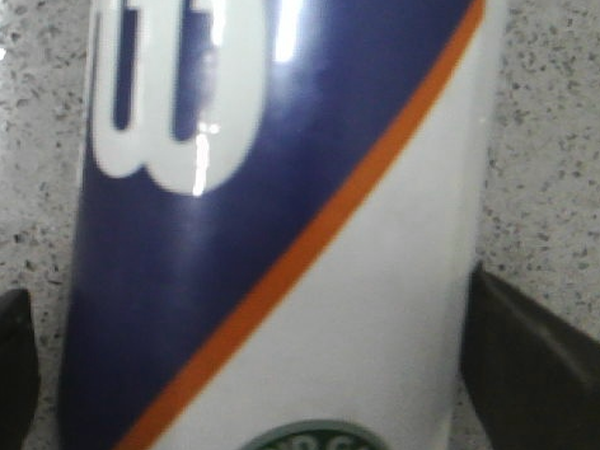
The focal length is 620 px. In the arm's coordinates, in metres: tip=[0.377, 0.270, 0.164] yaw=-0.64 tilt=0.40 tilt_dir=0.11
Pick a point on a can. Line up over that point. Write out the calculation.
Can: at (299, 18)
Where the gripper would land: (253, 327)
Gap right in the picture ≈ -0.001 m
Gap up in the picture ≈ 0.053 m
Picture right, in the arm's axes = (cos(yaw), sin(yaw)) = (cos(-0.64), sin(-0.64)) = (0.802, -0.597)
Picture up, in the arm's axes = (-sin(yaw), cos(yaw)) = (0.597, 0.802)
Move = gap right × picture right + gap up × picture up = -0.001 × (0.802, -0.597) + 0.053 × (0.597, 0.802) = (0.031, 0.043) m
Target = tip + move = (0.377, 0.270) + (0.031, 0.043) = (0.408, 0.313) m
Length of the move = √(0.031² + 0.043²) = 0.053 m
Lined up before the move (within 0.02 m)? 0.053 ≥ 0.02, so no
